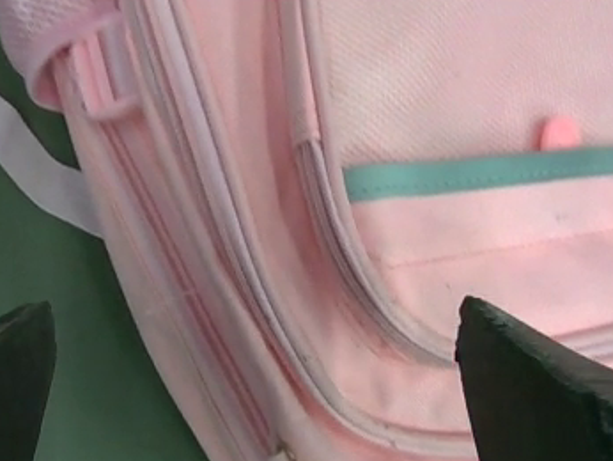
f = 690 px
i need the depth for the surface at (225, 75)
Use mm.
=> 201 millimetres
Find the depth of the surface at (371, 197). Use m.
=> 0.196 metres
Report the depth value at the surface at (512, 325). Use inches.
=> 5.1 inches
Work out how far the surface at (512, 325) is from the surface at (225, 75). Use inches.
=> 4.5 inches
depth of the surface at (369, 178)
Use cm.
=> 19.6 centimetres
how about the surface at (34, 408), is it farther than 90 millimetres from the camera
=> yes
